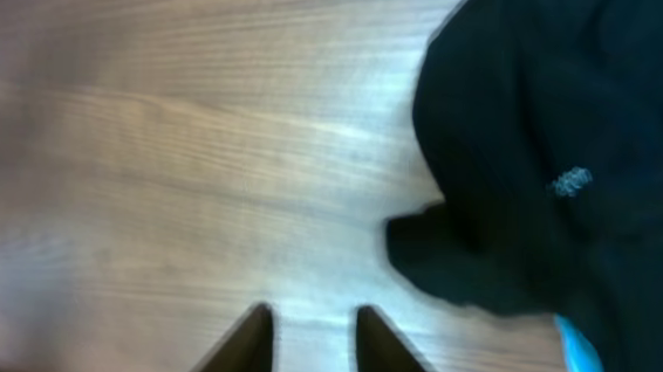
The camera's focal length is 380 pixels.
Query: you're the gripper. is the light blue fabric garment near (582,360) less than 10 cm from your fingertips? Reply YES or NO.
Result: NO
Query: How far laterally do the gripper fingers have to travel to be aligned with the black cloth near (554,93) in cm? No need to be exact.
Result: 16 right
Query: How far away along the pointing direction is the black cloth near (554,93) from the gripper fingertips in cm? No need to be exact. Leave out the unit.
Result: 19
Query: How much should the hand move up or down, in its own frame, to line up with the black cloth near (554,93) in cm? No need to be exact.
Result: 2 up
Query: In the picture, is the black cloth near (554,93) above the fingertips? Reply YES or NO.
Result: YES
